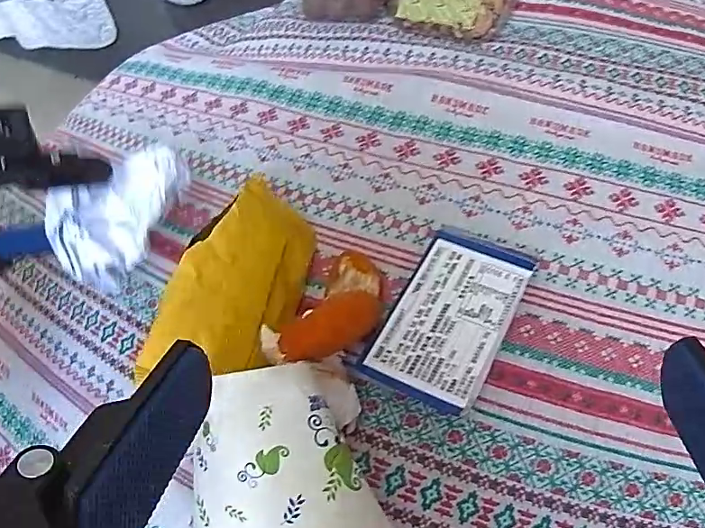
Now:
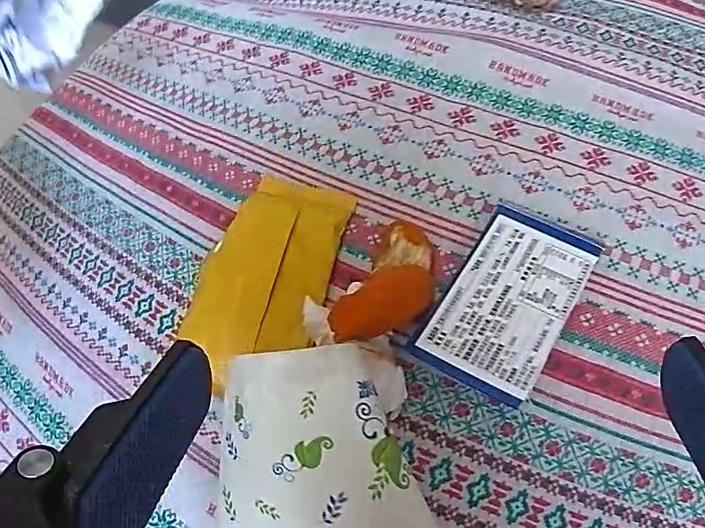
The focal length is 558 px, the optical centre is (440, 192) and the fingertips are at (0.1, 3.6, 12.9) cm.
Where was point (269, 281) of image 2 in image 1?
[233, 310]
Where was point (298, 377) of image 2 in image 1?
[256, 393]
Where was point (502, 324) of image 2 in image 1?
[442, 340]
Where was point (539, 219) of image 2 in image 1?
[479, 240]
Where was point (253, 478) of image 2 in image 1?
[222, 486]
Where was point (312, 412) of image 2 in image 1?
[269, 424]
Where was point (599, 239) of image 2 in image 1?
[536, 254]
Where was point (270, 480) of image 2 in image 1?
[236, 487]
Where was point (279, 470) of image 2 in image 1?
[243, 477]
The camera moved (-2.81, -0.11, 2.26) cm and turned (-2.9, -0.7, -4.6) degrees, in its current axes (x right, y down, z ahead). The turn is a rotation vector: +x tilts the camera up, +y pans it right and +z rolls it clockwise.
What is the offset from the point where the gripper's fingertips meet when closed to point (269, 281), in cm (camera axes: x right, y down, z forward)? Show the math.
In image 1: (233, 310)
Lens distortion: too large to triangulate
Depth by eye ~ 25.2 cm
Right of the camera ~ -8.1 cm
Down from the camera ~ 4.2 cm
From the fingertips = (right, down, depth) - fingertips = (-8.1, 4.2, 25.2) - (0.1, 3.6, 12.9) = (-8.2, 0.6, 12.3) cm
Between the fingers? no
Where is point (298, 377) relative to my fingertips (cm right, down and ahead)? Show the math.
In image 1: (256, 393)
Lens distortion: too large to triangulate
Depth by eye ~ 17.1 cm
Right of the camera ~ -4.6 cm
Down from the camera ~ 6.0 cm
From the fingertips = (right, down, depth) - fingertips = (-4.6, 6.0, 17.1) - (0.1, 3.6, 12.9) = (-4.7, 2.4, 4.2) cm
Between the fingers? no
